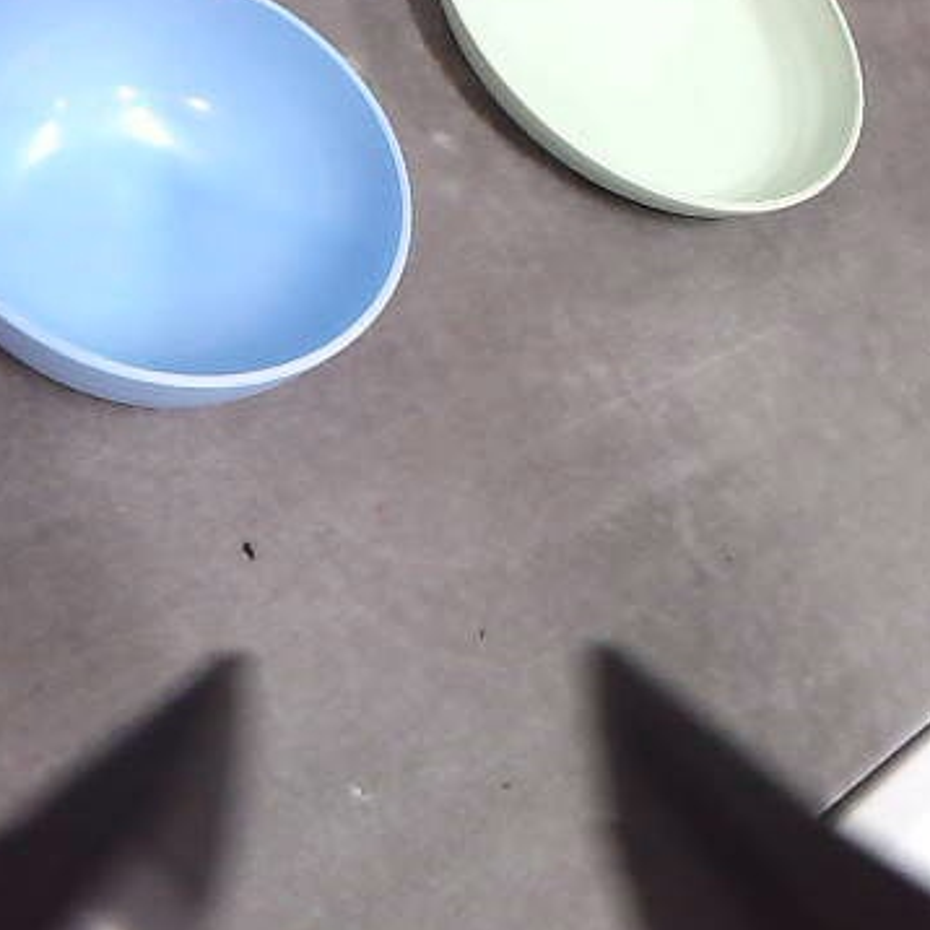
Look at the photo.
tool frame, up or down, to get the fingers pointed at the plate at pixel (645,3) up
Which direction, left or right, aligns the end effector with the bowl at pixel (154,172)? left
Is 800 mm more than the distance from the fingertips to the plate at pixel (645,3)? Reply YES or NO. YES
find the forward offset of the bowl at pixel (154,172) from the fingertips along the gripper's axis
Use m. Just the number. 0.258
